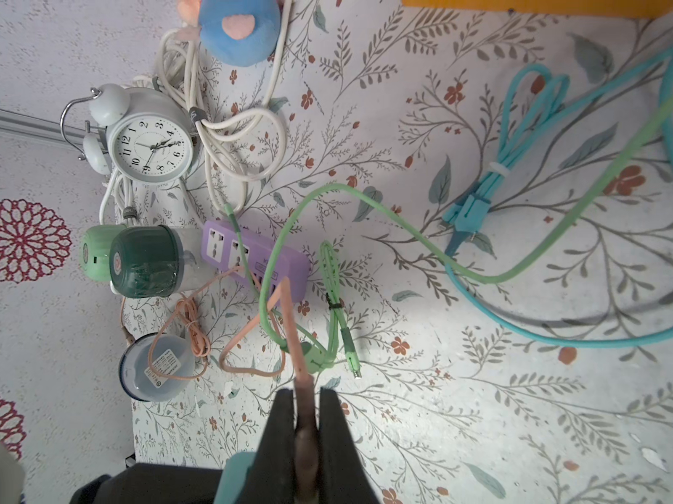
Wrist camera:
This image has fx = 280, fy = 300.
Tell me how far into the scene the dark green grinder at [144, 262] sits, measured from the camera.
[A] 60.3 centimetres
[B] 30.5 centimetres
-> B
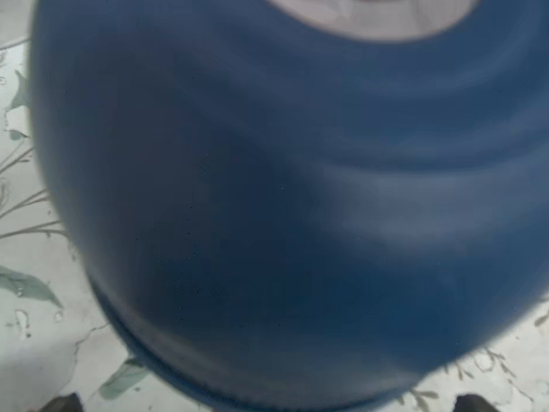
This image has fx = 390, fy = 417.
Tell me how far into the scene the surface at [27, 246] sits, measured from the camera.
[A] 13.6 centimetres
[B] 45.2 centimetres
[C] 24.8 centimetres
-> A
